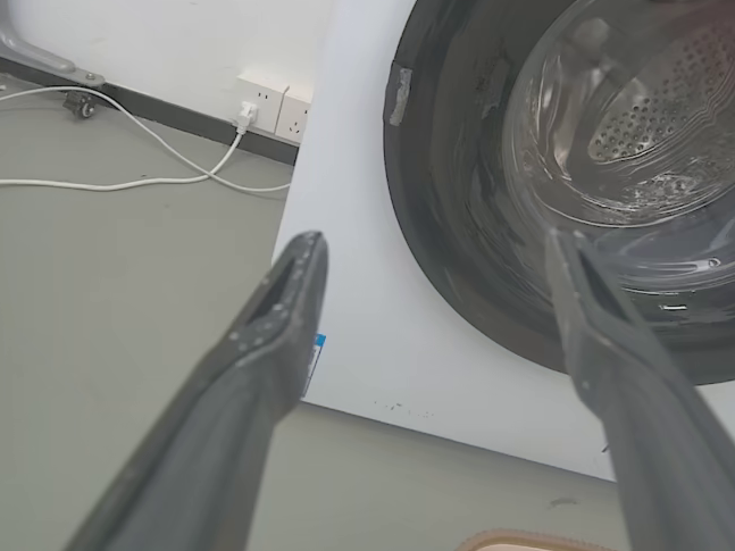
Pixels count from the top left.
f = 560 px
- Depth order question: does the spot at <510, 35> come after the wall socket at <272, 110> going away from the camera?
A. No B. Yes
- A
- Depth order question: does the spot at <42, 534> come after the spot at <696, 188> going away from the camera?
A. No B. Yes
- B
- Depth order question: does the spot at <441, 550> come after the spot at <472, 215> going away from the camera?
A. No B. Yes
- B
- How much distance separates the camera from the spot at <134, 419>?
A. 1032 mm B. 1532 mm C. 695 mm
- C
- Does the spot at <387, 324> fall at a range of less than 300 mm from the camera?
A. No B. Yes
- A
- Between the spot at <387, 324> and the wall socket at <272, 110>, how far is it?
A. 1216 mm B. 2081 mm C. 415 mm D. 710 mm
- D
